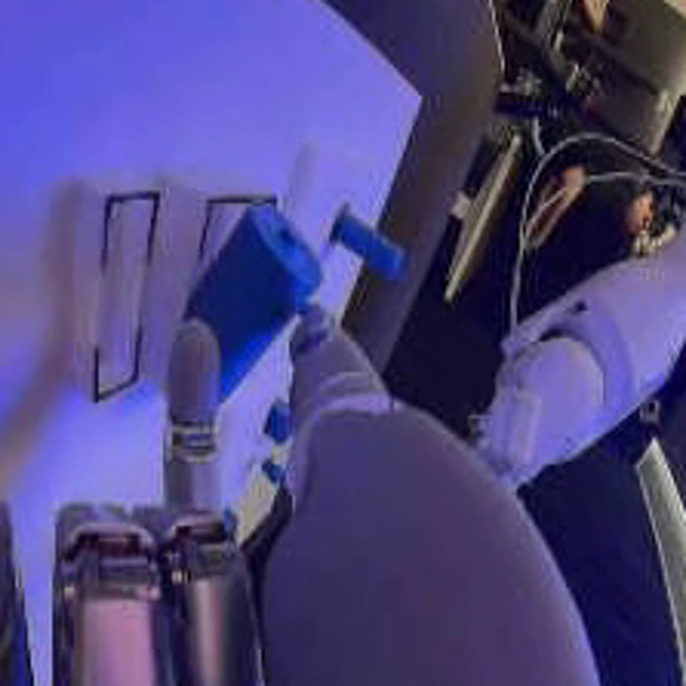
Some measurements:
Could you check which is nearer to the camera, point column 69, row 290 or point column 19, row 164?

point column 19, row 164

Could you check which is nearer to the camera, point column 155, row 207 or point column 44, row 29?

point column 44, row 29

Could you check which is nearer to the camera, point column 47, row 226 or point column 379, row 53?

point column 47, row 226

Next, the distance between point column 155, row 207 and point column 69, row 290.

approximately 1.2 in

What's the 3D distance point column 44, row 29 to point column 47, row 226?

approximately 1.6 in

